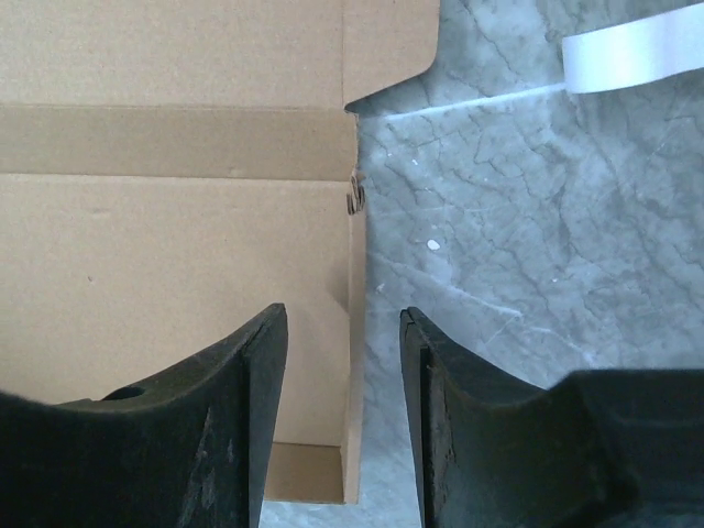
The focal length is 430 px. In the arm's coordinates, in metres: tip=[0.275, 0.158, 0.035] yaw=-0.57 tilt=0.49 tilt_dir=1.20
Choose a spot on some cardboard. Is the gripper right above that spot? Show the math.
Cardboard: at (182, 193)
Spot straight below the gripper: (357, 285)
Offset right in the picture ≈ -0.069 m
Offset up in the picture ≈ 0.033 m
Picture right, in the arm's axes = (cos(yaw), sin(yaw)) = (cos(-0.57), sin(-0.57)) = (0.842, -0.540)
Picture up, in the arm's axes = (-sin(yaw), cos(yaw)) = (0.540, 0.842)
Move = offset right × picture right + offset up × picture up = -0.069 × (0.842, -0.540) + 0.033 × (0.540, 0.842) = (-0.040, 0.065) m
New position = tip + move = (0.275, 0.158) + (-0.040, 0.065) = (0.235, 0.223) m
Distance to move = √((-0.040)² + 0.065²) = 0.076 m
Lined up (within 0.02 m)? 0.076 ≥ 0.02, so no
